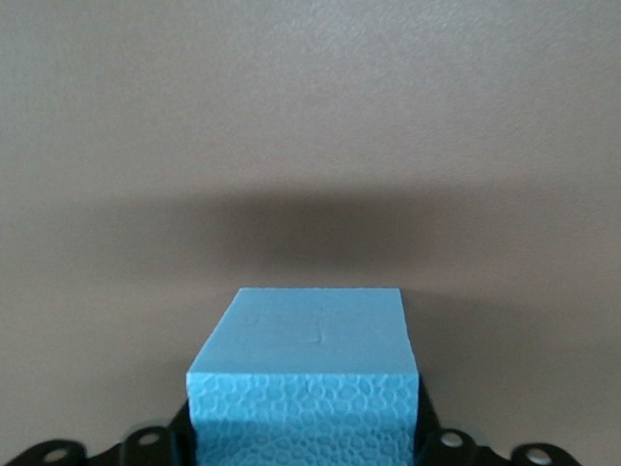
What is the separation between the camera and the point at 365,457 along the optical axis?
0.124 meters

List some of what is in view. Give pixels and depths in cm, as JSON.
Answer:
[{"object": "blue block", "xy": [306, 387], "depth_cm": 12.1}]

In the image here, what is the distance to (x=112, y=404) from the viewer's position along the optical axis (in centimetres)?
19.0

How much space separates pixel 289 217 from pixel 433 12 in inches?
3.23

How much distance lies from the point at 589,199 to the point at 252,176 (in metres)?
0.116

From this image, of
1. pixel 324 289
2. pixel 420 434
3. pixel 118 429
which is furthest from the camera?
pixel 118 429

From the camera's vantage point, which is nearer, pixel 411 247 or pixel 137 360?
pixel 411 247

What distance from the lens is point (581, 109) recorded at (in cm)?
14.4

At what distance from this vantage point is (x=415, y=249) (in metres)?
0.162

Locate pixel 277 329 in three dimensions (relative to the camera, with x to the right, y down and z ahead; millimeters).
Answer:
(-10, 29, 143)

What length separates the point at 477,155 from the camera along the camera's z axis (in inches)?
5.96

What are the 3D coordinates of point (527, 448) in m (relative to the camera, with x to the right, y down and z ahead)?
(0.051, 0.051, 0.107)

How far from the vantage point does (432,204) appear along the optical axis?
157 millimetres

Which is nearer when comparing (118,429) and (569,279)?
(569,279)

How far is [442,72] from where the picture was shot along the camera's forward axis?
0.146 metres

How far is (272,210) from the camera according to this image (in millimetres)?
163

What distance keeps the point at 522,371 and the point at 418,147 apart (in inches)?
3.70

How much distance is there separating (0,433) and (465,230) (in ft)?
0.663
